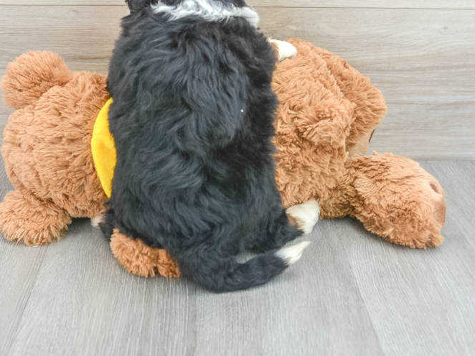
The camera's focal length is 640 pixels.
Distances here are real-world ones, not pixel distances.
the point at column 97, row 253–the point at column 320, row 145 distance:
24 centimeters
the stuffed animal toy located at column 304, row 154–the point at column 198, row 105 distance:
13 centimeters
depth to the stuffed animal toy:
59 centimeters
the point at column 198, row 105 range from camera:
53 centimeters
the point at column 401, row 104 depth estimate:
77 centimeters
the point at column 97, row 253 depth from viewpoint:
63 centimeters
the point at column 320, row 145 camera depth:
59 centimeters
